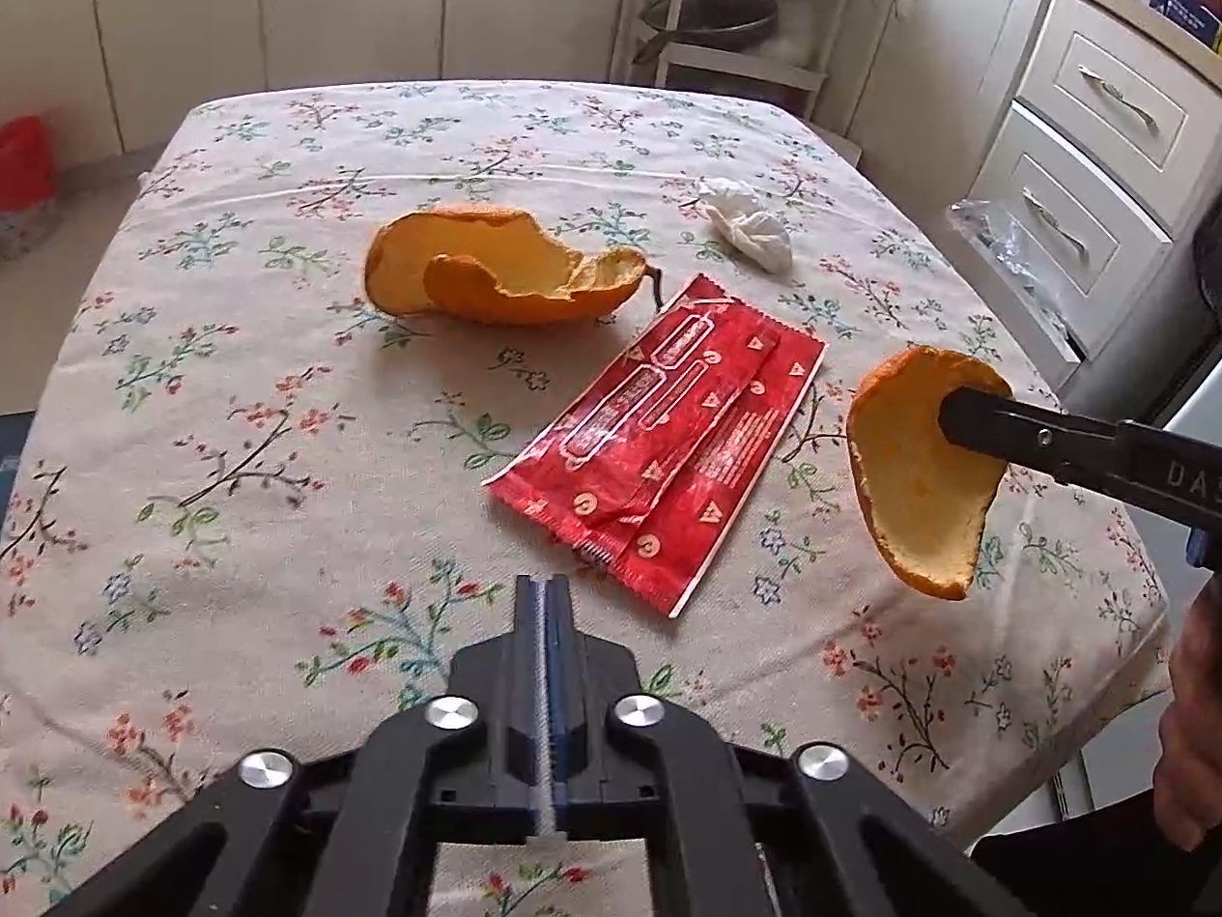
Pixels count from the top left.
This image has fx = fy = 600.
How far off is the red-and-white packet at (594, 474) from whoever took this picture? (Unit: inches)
around 7.3 inches
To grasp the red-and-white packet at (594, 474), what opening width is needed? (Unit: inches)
around 1.7 inches
